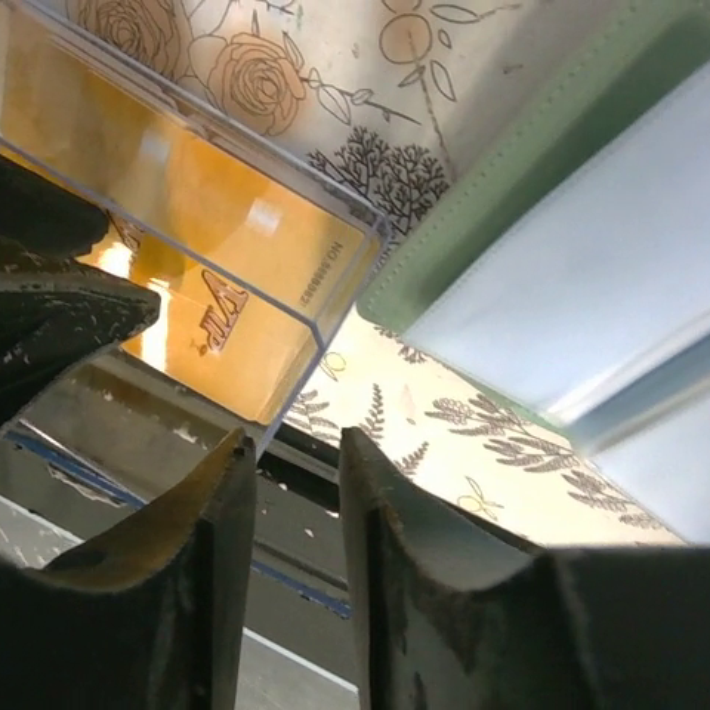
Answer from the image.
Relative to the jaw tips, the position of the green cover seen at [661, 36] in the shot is higher.
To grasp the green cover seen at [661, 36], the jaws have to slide right.
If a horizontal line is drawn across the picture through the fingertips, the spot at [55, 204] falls above it.
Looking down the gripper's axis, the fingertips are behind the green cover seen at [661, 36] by 5.1cm.
